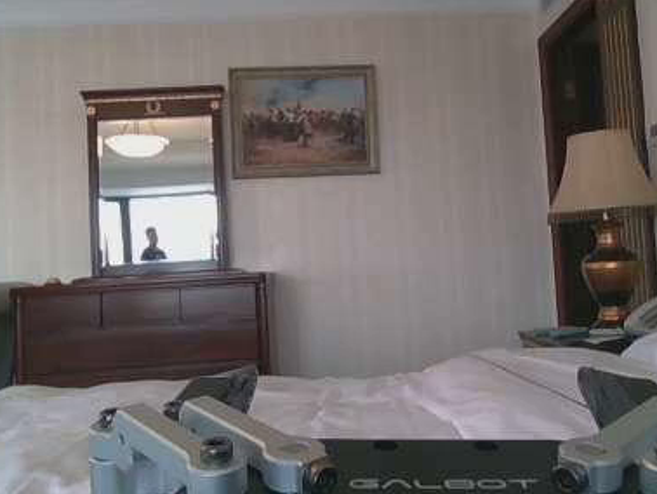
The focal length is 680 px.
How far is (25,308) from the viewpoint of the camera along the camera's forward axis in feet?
10.68

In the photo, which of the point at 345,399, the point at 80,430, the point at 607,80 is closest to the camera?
the point at 80,430

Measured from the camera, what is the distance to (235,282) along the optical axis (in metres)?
3.27

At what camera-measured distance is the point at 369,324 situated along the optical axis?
3.75 meters

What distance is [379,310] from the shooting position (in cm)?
374.7

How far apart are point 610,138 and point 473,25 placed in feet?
5.50

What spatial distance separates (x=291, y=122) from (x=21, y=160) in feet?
4.75

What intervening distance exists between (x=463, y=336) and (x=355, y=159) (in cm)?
114.9

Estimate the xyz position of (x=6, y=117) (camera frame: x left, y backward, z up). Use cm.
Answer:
(172.1, -376.1, 69.9)

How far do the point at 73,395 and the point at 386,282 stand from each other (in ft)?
7.59

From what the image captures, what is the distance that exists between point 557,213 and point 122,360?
2.06 meters

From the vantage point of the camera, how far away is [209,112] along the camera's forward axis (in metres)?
3.73

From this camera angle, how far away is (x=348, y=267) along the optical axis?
12.318 feet

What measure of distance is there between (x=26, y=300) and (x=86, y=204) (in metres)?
0.69

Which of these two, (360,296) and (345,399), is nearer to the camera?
(345,399)

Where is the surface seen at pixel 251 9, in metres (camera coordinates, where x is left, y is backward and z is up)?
(0.428, -3.793, 1.327)

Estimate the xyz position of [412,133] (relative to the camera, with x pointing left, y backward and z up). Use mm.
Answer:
(-475, -3777, 642)

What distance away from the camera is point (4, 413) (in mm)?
1473

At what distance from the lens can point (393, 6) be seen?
12.457ft

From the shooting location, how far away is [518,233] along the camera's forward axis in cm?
375.7

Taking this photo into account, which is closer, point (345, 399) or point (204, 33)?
point (345, 399)

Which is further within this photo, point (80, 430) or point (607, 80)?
point (607, 80)

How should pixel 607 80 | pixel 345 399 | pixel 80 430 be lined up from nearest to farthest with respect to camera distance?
pixel 80 430 < pixel 345 399 < pixel 607 80
